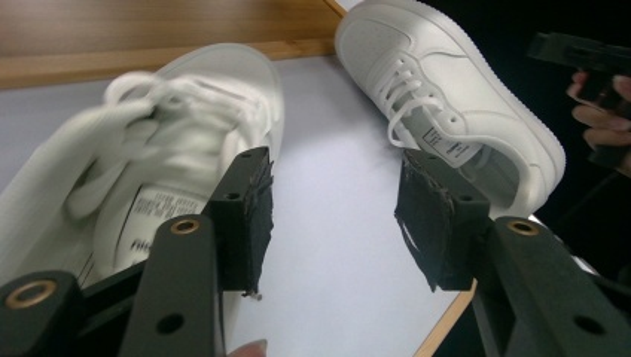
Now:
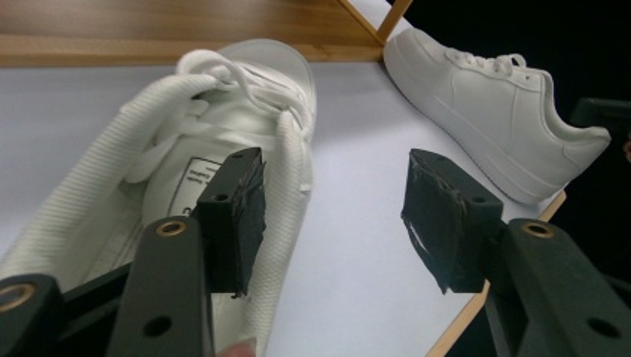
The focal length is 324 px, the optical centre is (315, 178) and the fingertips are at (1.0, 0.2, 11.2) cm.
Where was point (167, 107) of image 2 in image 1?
[91, 142]
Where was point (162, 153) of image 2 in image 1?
[111, 182]
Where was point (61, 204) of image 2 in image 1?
out of view
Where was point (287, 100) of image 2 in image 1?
[238, 116]
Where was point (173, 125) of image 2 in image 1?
[111, 155]
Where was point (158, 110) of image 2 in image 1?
[80, 146]
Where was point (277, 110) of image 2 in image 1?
[230, 126]
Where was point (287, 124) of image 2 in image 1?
[231, 145]
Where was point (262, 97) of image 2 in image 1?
[213, 113]
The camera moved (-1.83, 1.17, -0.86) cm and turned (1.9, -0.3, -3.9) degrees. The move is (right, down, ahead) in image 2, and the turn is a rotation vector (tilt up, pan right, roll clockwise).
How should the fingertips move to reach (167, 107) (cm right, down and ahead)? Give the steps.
Match in image 1: (91, 142)
Lens distortion: small
With the camera's turn undone = (91, 142) rotated by (-1.9, 0.3, 3.9) degrees = (97, 138)
Disparity in x = 97 - 167 = -70 px
Pixels from centre = 97 - 315 = -218 px
Depth = (focal length * move right - pixels from centre * move ahead) / disparity = (324 * (-1.83) - (-218) * (-0.86)) / (-70) = (-592.92 - 187.48) / (-70) = -780.4 / (-70) = 11.1 cm
Right of the camera = (x - centre x) * depth / focal length = (167 - 315) * 11.1 / 324 = -5.1 cm
Down from the camera = (y - centre y) * depth / focal length = (107 - 178) * 11.1 / 324 = -2.4 cm
From the fingertips = (right, down, depth) - fingertips = (-5.1, -2.4, 11.1) - (1.0, 0.2, 11.2) = (-6.1, -2.6, -0.1) cm
Would closing now pinch that exact spot? no
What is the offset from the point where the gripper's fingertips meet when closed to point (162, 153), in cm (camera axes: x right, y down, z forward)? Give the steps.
Match in image 1: (111, 182)
Lens distortion: small
With the camera's turn undone = (111, 182) rotated by (-1.9, 0.3, 3.9) degrees = (113, 179)
Disparity in x = 113 - 162 = -49 px
Pixels from centre = 113 - 315 = -202 px
Depth = (focal length * move right - pixels from centre * move ahead) / disparity = (324 * (-1.83) - (-202) * (-0.86)) / (-49) = (-592.92 - 173.72) / (-49) = -766.64 / (-49) = 15.6 cm
Right of the camera = (x - centre x) * depth / focal length = (162 - 315) * 15.6 / 324 = -7.4 cm
Down from the camera = (y - centre y) * depth / focal length = (153 - 178) * 15.6 / 324 = -1.2 cm
From the fingertips = (right, down, depth) - fingertips = (-7.4, -1.2, 15.6) - (1.0, 0.2, 11.2) = (-8.4, -1.4, 4.4) cm
Would closing now pinch that exact spot? no
